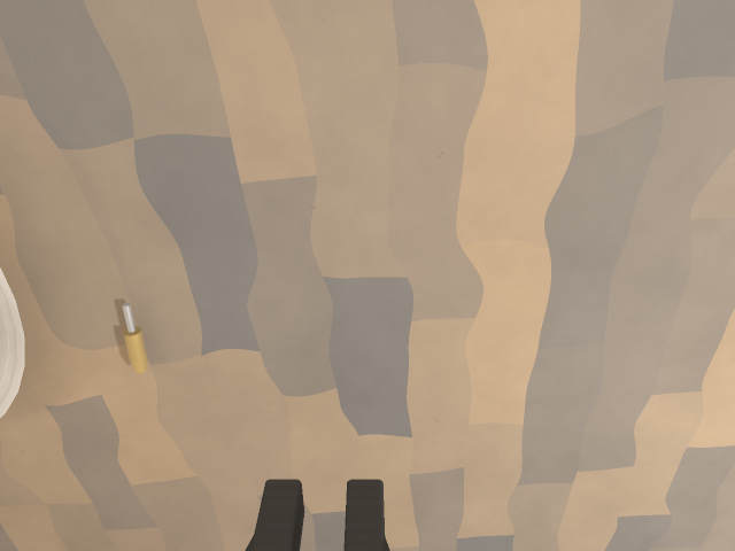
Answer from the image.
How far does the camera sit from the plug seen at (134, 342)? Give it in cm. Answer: I'd say 26.3 cm.
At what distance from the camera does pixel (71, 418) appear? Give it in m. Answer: Roughly 0.302 m from the viewpoint.
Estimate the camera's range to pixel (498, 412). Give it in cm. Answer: Somewhere near 30.6 cm.
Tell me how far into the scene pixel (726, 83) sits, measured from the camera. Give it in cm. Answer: 20.8 cm, roughly.
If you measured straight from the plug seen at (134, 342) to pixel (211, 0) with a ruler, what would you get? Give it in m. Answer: Approximately 0.179 m.
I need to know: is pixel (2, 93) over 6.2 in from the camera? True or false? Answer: true
